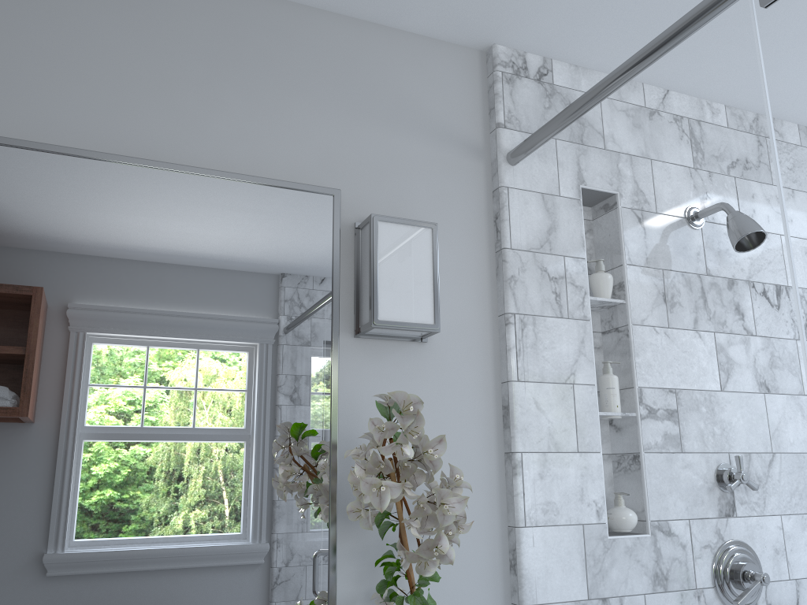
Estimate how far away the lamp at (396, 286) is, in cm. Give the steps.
Edge pixels: (397, 218), (396, 338)
Real size ≈ 26.8 cm
Apparent size = √((397 - 396)² + (338 - 218)²) = 120 px
Focal length ≈ 700 px
Distance = focal length × real size / apparent size = 700 × 26.8 / 120 = 156.3 cm
